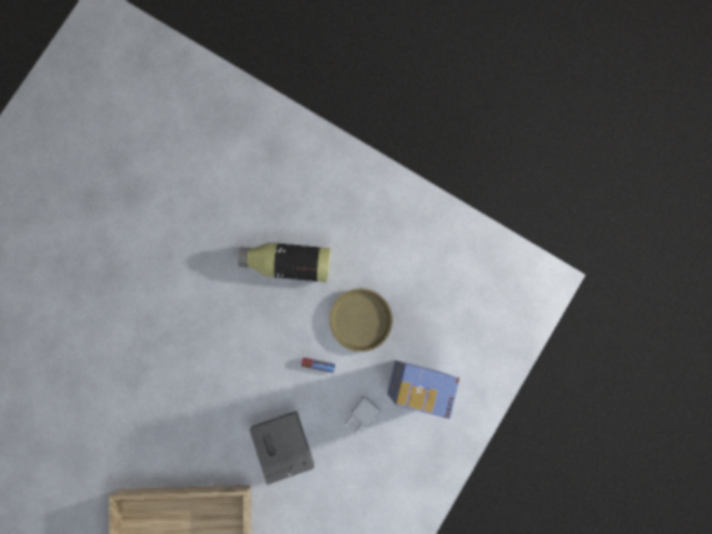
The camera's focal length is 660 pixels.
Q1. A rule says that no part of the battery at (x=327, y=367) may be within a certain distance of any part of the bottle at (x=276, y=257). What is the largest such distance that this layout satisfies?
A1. About 11 centimeters

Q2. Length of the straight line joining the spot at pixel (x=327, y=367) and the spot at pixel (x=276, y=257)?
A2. About 18 centimeters

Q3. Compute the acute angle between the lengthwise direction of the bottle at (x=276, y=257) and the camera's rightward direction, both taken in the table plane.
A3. About 5°

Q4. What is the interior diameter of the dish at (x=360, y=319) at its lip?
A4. About 9 centimeters

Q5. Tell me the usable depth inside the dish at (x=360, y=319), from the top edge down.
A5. About 1 centimeter

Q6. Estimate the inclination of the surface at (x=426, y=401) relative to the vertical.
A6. About 90°

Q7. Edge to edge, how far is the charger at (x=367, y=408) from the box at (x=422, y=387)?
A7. About 2 centimeters

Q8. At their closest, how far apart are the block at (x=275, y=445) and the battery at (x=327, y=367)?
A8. About 6 centimeters

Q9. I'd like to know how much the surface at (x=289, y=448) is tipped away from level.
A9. About 0°

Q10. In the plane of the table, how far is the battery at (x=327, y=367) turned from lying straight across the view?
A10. About 11°

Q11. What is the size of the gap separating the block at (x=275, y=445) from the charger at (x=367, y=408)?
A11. About 6 centimeters

